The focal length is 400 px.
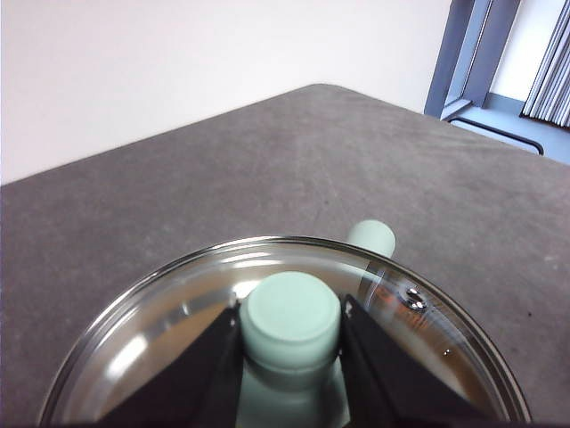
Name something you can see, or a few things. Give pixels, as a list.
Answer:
- glass (179, 331)

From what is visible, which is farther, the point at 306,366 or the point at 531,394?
the point at 531,394

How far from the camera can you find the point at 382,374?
0.078 m

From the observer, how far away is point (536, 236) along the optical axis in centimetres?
48.8

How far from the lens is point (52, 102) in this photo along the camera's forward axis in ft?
1.596

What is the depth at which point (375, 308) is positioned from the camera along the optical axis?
169 mm

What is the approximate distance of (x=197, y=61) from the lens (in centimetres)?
62.0

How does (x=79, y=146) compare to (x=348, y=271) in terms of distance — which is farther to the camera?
(x=79, y=146)

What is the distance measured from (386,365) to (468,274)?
1.253 feet

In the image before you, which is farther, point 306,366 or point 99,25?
point 99,25

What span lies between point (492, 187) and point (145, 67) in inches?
20.10

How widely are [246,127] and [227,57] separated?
0.384ft

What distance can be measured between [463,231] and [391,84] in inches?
31.03

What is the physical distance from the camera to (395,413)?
0.223 ft

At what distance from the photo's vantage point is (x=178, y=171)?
540mm

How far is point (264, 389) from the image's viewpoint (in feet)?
0.356

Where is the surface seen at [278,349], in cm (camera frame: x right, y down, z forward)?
(-0.3, 3.3, 9.8)

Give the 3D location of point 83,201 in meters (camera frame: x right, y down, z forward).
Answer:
(-0.240, -0.014, 0.468)
